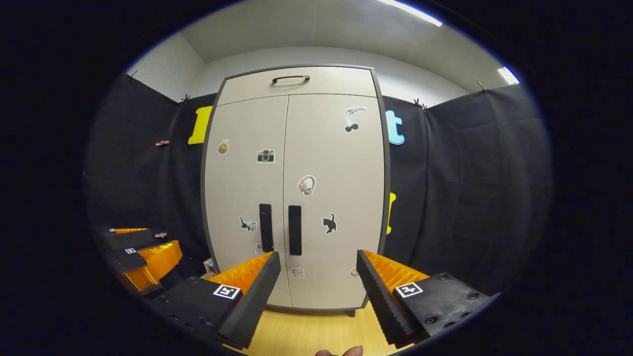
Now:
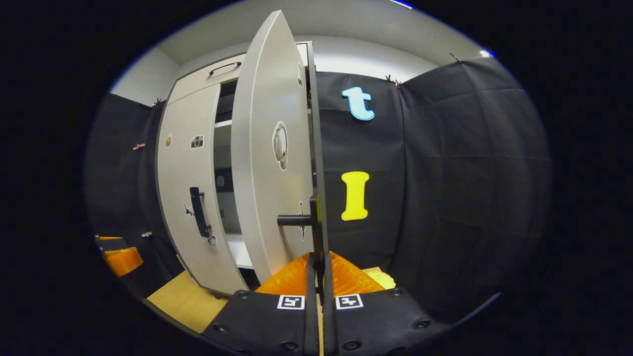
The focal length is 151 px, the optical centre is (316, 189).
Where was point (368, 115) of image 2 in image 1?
[399, 140]
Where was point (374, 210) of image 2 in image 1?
[396, 227]
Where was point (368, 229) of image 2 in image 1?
[389, 243]
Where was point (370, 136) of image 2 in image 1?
[398, 159]
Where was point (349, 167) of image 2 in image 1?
hidden
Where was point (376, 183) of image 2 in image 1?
[400, 203]
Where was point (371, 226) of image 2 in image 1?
[392, 241]
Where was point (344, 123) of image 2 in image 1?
hidden
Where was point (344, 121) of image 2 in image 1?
hidden
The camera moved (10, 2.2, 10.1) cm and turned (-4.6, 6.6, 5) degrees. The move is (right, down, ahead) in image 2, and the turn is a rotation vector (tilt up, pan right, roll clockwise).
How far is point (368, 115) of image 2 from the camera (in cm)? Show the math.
In image 1: (399, 140)
Lens distortion: too large to triangulate
Estimated depth: about 67.4 cm
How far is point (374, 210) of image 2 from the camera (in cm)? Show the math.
In image 1: (396, 227)
Lens distortion: too large to triangulate
Estimated depth: about 76.7 cm
